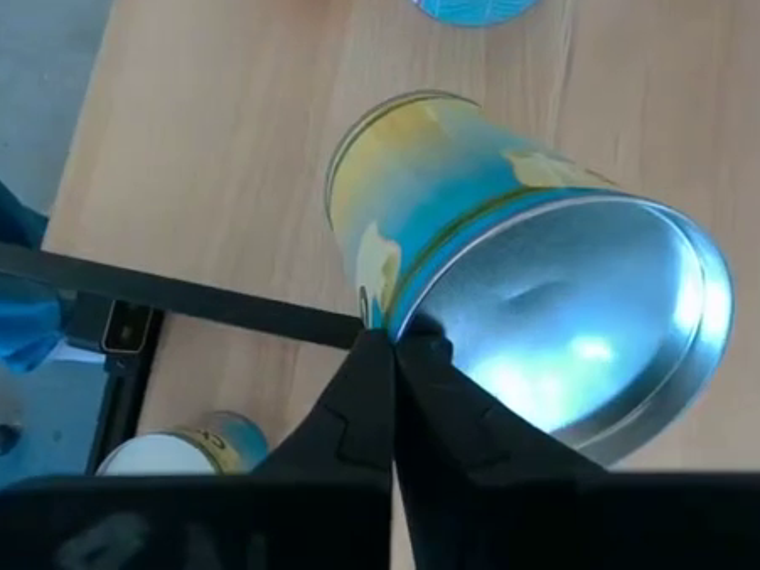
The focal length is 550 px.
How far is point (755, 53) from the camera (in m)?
0.346
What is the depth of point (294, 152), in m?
0.220
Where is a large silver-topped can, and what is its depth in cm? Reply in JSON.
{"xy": [563, 275], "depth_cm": 10.8}
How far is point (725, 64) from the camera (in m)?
0.348
